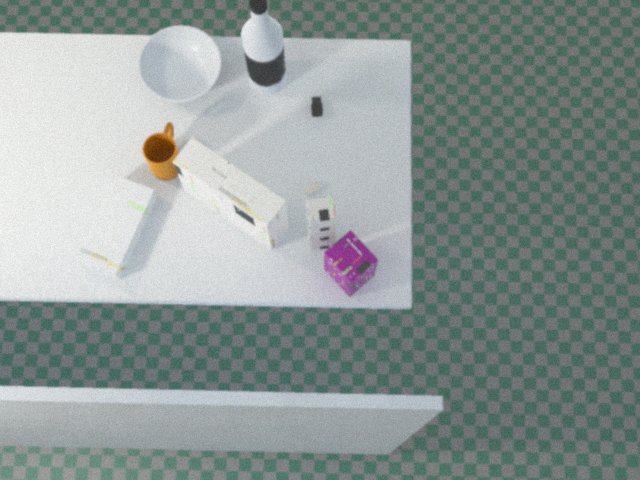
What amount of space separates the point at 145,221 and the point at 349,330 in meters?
0.912

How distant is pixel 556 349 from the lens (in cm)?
260.4

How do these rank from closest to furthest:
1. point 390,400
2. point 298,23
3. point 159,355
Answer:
1. point 390,400
2. point 159,355
3. point 298,23

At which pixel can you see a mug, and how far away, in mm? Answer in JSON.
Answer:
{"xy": [161, 152], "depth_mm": 1898}

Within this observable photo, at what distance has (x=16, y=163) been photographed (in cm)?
189.6

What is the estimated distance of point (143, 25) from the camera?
2.869 meters

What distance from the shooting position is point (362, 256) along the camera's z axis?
5.626 ft

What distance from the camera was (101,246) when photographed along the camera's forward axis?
1811 millimetres

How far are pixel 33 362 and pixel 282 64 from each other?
4.022 feet

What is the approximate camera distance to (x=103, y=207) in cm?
183.2

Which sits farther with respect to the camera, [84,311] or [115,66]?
[84,311]

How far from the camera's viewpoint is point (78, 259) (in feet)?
5.920

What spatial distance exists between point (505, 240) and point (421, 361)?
0.418 meters

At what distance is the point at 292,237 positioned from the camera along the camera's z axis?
1854 mm

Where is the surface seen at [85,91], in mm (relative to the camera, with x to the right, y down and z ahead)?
(-473, -299, 1938)

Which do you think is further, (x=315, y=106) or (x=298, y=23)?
(x=298, y=23)

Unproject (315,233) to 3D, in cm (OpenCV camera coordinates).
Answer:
(-0.8, -1.2, 173.4)

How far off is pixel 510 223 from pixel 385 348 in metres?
0.503
